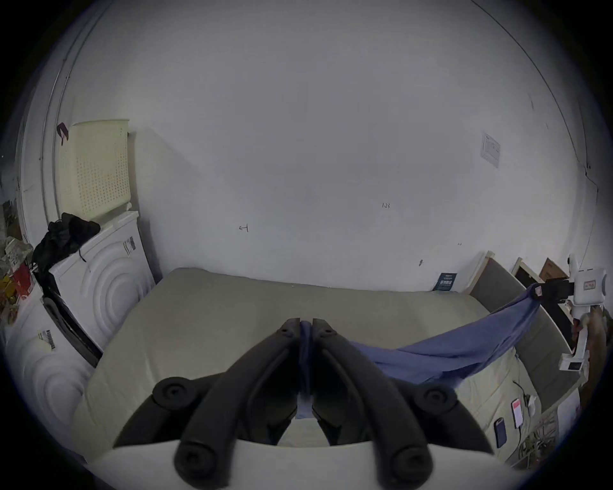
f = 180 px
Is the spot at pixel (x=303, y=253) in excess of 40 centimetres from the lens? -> Yes.
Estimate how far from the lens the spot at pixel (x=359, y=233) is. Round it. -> The depth is 83 centimetres.
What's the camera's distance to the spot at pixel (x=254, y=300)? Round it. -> Roughly 78 centimetres from the viewpoint.
